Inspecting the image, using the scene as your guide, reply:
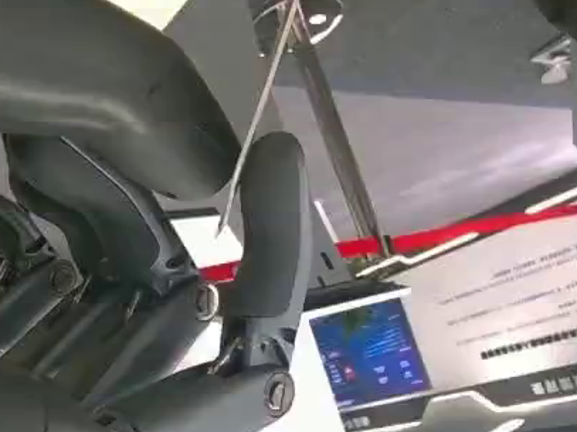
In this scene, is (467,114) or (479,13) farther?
(467,114)

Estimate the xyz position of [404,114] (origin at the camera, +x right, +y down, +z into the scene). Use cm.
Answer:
(61.2, -53.7, 337.1)

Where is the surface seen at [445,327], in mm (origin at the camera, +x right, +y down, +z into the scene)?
(1792, 1294, 7091)

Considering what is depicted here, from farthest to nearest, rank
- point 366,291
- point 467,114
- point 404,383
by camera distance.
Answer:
1. point 404,383
2. point 467,114
3. point 366,291

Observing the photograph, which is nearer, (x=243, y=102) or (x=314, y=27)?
(x=243, y=102)

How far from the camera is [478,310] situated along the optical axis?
6.894 meters

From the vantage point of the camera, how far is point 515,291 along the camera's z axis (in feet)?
21.957

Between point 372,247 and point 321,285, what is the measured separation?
20.88 inches

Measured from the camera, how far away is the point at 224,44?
1597mm

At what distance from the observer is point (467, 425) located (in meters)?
6.678

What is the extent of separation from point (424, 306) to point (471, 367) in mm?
858

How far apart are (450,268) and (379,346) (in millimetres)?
1277

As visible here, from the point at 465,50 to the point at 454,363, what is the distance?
16.059ft

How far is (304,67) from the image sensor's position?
2144 mm

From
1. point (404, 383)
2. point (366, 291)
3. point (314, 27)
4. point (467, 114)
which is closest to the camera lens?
point (366, 291)

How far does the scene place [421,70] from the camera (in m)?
2.913

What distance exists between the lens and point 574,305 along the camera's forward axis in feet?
20.832

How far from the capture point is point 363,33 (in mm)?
2421

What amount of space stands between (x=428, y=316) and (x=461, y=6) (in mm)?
5228

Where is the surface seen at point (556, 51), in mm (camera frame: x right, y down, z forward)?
(1340, -820, 3245)

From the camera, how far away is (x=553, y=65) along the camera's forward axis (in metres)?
3.435

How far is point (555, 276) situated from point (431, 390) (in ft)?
6.116
